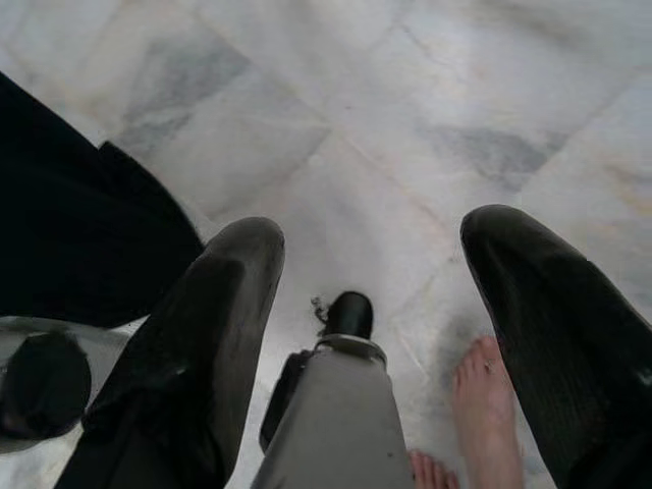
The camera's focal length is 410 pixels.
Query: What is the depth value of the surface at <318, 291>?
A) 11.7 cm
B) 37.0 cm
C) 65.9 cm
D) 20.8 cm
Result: C) 65.9 cm
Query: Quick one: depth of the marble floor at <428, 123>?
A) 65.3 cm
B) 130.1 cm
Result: A) 65.3 cm
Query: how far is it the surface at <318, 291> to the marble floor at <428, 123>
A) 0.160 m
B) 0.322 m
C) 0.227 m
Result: B) 0.322 m
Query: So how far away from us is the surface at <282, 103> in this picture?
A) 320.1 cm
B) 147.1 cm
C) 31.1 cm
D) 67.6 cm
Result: D) 67.6 cm
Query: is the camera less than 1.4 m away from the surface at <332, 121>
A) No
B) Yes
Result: B) Yes
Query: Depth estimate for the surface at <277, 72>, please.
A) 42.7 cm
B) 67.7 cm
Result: B) 67.7 cm
